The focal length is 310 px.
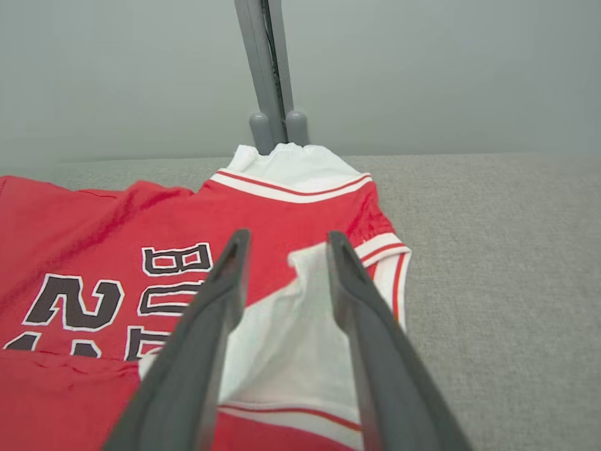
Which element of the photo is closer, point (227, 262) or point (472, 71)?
point (227, 262)

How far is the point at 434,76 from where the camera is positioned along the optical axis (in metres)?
0.488

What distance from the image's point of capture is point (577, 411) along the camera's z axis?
16.8 cm

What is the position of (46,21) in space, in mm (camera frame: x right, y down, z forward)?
(-416, -333, 466)

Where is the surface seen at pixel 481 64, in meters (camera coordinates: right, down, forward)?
(0.275, -0.245, 0.464)

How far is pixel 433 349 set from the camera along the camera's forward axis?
0.192m

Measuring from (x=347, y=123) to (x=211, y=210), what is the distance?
1.300ft

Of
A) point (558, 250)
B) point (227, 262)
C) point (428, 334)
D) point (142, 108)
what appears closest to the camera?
point (227, 262)

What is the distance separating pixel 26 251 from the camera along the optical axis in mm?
265

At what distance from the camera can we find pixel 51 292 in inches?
9.32

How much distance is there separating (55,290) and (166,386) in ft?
0.809

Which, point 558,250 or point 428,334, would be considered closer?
point 428,334

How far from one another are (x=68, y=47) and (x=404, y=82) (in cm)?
57.5

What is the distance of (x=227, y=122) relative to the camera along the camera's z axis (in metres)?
0.601

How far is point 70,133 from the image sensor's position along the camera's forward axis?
26.04 inches

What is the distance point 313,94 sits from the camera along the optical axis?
0.539 meters

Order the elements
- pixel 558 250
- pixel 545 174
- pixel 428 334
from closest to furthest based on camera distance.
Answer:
pixel 428 334, pixel 558 250, pixel 545 174

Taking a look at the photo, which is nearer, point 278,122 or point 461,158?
point 461,158

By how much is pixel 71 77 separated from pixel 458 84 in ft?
2.260

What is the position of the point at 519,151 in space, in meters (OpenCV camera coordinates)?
(0.412, -0.140, 0.578)

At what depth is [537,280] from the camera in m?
0.215

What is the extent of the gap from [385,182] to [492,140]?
40.9 cm

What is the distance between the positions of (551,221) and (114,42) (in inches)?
25.16
